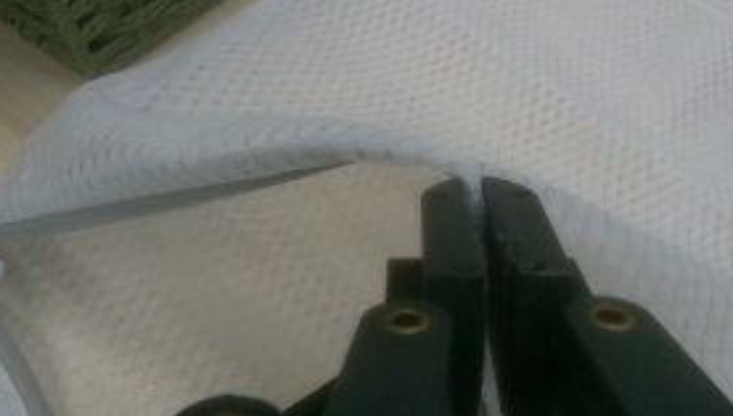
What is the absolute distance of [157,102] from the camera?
24.7 cm

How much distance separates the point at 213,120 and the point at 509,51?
149mm

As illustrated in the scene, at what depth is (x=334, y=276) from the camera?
0.734ft

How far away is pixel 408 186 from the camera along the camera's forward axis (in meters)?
0.245

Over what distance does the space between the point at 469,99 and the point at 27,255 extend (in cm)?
19.2

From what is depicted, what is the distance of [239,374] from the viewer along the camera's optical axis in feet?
0.674

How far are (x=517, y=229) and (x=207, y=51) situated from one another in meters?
0.223

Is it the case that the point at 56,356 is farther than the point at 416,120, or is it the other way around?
the point at 416,120

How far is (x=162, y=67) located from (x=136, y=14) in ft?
0.079

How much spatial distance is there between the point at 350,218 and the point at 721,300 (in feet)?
0.503

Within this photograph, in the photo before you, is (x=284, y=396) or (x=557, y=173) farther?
(x=557, y=173)

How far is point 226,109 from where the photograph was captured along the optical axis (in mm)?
254

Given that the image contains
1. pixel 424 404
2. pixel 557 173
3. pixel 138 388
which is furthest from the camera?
pixel 557 173

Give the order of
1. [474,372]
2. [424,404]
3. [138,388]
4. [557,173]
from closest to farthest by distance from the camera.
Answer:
[424,404] → [474,372] → [138,388] → [557,173]

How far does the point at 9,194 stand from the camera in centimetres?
20.4

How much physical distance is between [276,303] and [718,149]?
219 millimetres

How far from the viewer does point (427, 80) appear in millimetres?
274

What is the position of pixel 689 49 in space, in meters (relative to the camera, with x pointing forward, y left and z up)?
(0.296, -0.177, 0.087)

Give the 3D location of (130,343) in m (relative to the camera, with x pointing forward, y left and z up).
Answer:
(0.209, 0.081, -0.047)

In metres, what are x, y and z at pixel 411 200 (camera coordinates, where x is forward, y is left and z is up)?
(0.241, -0.019, 0.004)

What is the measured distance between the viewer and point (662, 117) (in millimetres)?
272

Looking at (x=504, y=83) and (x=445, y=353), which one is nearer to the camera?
(x=445, y=353)

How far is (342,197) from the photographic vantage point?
241 mm
